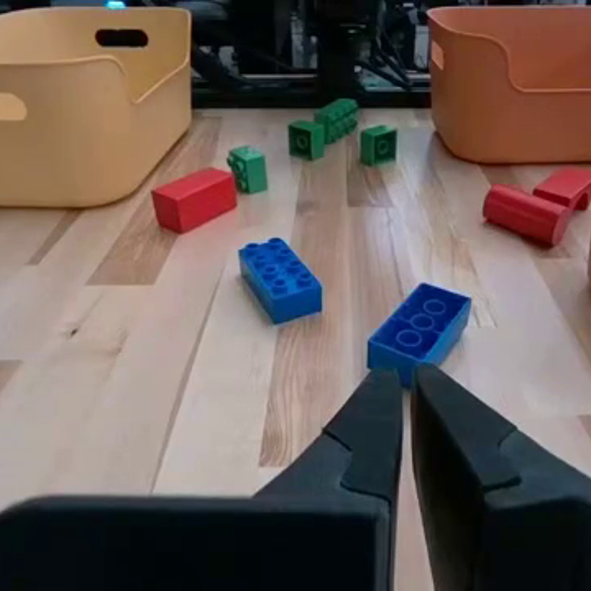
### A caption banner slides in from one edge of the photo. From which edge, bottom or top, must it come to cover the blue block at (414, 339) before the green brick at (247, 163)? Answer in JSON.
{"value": "bottom"}

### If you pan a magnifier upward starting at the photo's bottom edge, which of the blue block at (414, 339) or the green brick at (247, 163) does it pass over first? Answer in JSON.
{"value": "the blue block"}

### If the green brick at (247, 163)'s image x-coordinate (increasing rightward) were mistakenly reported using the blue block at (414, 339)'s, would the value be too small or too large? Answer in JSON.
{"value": "too large"}

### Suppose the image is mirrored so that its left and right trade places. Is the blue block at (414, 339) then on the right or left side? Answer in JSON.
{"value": "left"}

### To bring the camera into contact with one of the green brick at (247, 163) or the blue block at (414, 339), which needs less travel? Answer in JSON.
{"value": "the blue block"}

